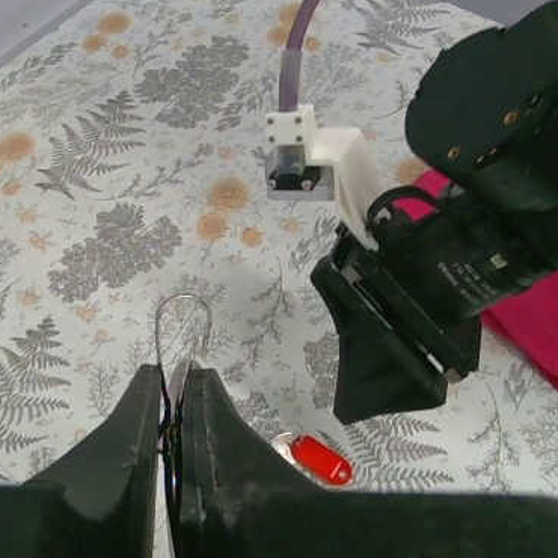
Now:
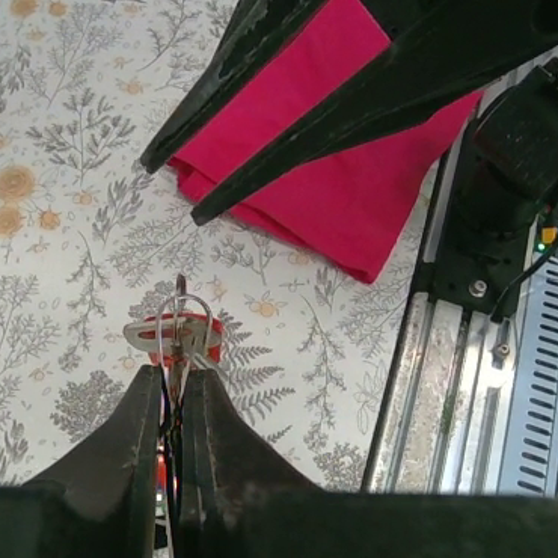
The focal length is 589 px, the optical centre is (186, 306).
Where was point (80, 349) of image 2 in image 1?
[247, 366]
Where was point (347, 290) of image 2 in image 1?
[541, 396]
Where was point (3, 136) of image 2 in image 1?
[230, 149]
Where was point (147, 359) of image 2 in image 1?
[308, 397]
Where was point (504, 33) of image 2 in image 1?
moved
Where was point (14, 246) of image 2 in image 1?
[212, 252]
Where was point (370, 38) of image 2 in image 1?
out of view
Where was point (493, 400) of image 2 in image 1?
out of view
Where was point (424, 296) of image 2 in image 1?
out of view
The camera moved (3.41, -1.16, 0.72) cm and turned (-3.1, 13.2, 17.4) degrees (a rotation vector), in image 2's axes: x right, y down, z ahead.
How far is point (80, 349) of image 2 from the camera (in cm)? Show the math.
Same point in image 1: (247, 366)
Lens distortion: small
Corrected for the turn = (247, 366) rotated by (3.1, -13.2, -17.4) degrees = (123, 334)
Parallax in x = 123 - 80 = 43 px
Pixels from centre = 123 - 186 = -63 px
Depth = (focal length * move right - pixels from centre * move ahead) / parallax = (589 * 3.41 - (-63) * 0.72) / 43 = (2008.49 - (-45.36)) / 43 = 2053.85 / 43 = 47.8 cm
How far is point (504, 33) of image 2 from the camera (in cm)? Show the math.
Same point in image 1: it moved, so can't triangulate
Depth ≈ 10.3 cm
